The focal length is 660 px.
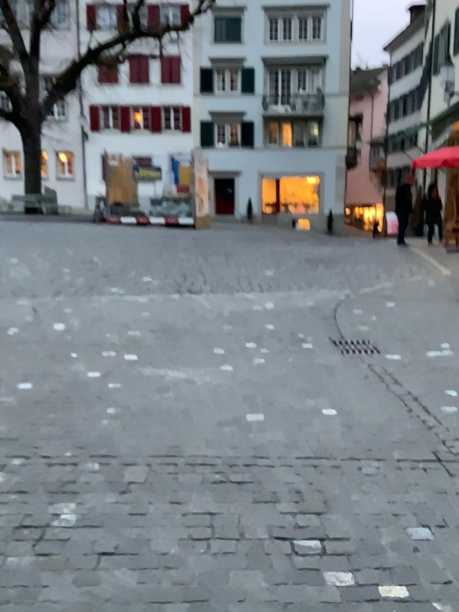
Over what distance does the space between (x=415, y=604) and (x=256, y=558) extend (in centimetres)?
58

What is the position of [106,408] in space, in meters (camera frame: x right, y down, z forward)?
(-0.76, 0.63, 4.11)

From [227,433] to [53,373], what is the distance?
145 cm

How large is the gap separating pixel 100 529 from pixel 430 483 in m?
1.54

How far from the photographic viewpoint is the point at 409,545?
8.24 ft

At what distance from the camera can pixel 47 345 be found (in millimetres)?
4972

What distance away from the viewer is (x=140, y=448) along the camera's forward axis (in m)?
3.49

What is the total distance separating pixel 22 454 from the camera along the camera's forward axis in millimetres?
3367

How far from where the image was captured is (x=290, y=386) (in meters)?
4.53

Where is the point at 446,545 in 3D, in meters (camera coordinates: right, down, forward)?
(0.84, 0.92, 2.51)

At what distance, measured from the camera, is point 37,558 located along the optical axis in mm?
2376

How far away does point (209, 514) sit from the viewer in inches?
108

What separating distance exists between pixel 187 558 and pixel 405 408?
7.31 feet

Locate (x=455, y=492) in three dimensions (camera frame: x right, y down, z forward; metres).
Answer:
(1.04, 0.85, 2.99)

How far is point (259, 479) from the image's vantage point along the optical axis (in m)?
3.11

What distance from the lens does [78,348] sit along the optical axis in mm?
4980
